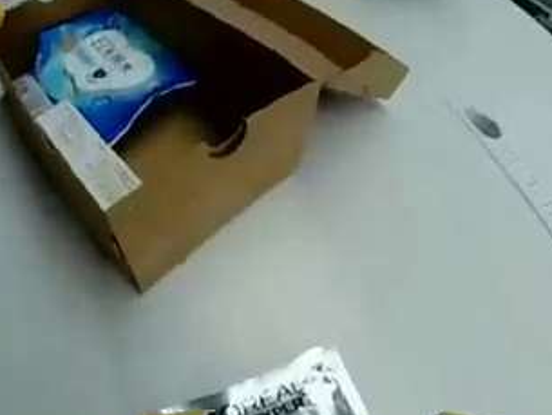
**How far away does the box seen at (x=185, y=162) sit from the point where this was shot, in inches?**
about 7.2 in

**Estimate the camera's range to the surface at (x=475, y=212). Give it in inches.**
about 12.4 in

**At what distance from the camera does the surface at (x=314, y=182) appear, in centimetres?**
about 30.5 cm

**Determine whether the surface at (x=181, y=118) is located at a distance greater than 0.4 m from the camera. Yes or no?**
no

